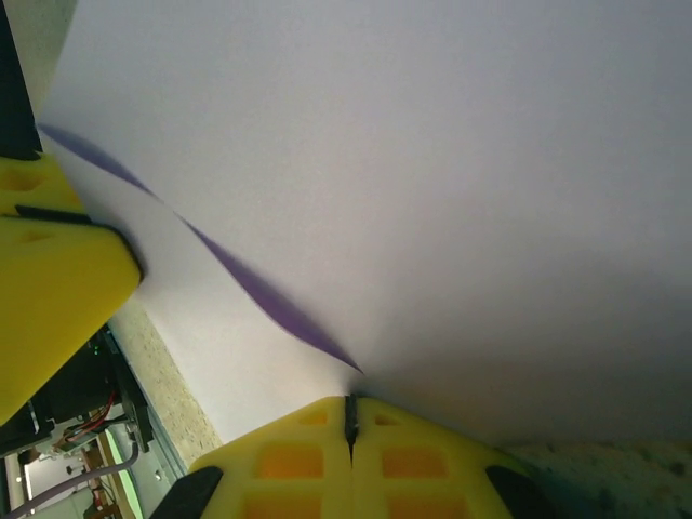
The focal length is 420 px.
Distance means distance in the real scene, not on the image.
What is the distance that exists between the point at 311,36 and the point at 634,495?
0.268ft

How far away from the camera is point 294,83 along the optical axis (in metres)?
0.079

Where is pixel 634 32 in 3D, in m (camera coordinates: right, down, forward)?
(0.027, -0.022, 0.040)

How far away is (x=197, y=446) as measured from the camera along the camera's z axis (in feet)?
0.813

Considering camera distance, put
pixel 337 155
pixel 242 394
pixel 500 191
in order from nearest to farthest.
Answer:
pixel 500 191, pixel 337 155, pixel 242 394

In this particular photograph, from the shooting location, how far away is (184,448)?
0.932 ft

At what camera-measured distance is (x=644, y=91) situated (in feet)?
0.134

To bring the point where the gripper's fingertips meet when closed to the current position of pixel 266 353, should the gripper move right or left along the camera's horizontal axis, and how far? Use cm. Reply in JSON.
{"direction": "left", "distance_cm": 2.5}

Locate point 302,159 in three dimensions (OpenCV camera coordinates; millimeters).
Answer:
(-9, -21, 84)

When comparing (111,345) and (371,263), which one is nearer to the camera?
(371,263)

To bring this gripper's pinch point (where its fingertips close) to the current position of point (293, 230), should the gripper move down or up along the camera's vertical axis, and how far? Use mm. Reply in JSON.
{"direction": "up", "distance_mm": 42}

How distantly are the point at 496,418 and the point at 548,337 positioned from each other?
0.019 metres

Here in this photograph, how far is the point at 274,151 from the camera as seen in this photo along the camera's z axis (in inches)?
3.56

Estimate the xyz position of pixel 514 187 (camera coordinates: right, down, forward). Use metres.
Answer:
(0.021, -0.009, 0.052)

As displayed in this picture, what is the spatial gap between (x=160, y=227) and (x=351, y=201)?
90 mm

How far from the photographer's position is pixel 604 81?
0.140 feet

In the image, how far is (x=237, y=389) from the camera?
0.150 m

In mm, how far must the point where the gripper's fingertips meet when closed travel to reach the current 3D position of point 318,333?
21

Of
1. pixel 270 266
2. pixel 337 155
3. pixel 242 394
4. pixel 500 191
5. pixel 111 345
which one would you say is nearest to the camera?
pixel 500 191

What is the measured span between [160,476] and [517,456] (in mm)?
417

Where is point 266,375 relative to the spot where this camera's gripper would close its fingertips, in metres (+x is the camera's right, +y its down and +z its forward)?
(-0.026, -0.001, 0.033)

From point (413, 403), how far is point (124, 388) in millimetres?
393

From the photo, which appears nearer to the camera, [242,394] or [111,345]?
[242,394]

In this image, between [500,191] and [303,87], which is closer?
[500,191]

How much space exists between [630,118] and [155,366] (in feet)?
1.014

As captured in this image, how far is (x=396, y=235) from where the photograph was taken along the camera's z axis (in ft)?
0.230

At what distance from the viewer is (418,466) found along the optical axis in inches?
2.73
